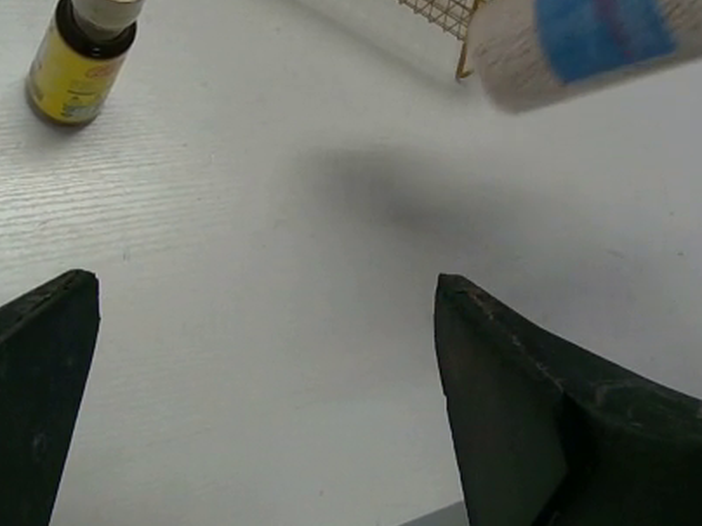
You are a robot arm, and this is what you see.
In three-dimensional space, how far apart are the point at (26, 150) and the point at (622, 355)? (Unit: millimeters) Just about 487 millimeters.
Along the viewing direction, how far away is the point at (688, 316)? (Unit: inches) 25.4 inches, roughly.
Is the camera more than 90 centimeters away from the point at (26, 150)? no
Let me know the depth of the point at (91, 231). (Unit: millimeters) Roughly 381 millimeters.
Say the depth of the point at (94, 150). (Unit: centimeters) It's about 38.7 centimeters away.
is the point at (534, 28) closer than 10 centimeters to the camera no
